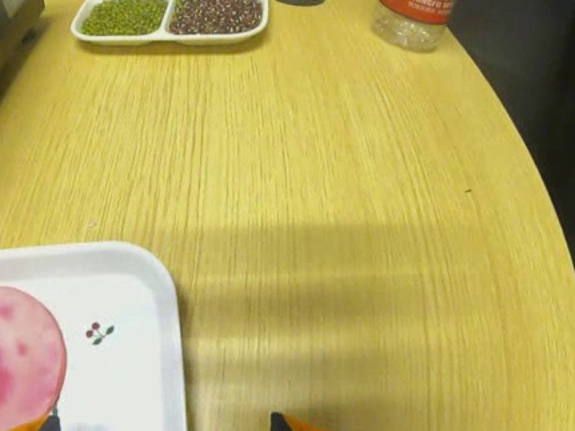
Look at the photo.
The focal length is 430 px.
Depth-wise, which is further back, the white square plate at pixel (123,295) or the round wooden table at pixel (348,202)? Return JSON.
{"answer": "round wooden table"}
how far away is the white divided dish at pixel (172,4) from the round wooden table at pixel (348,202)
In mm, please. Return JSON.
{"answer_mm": 242}
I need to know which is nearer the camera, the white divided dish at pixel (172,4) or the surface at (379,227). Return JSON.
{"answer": "surface at (379,227)"}
